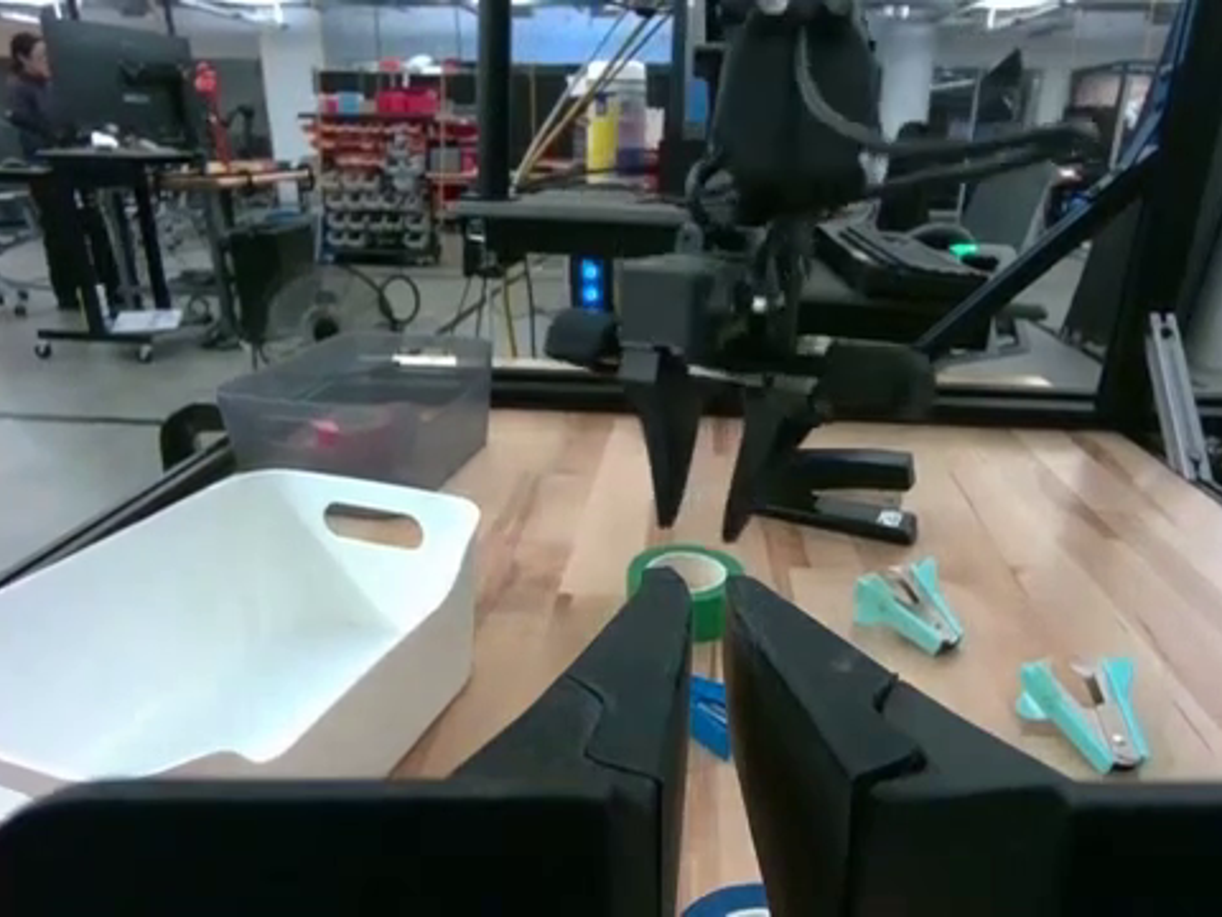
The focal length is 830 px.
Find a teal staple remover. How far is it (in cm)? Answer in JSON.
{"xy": [1101, 729], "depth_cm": 36.4}
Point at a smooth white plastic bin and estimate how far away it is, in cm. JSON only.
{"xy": [235, 645], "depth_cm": 38.7}
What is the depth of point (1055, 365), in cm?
79.8
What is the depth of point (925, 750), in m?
0.06
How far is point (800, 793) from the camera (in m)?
0.07
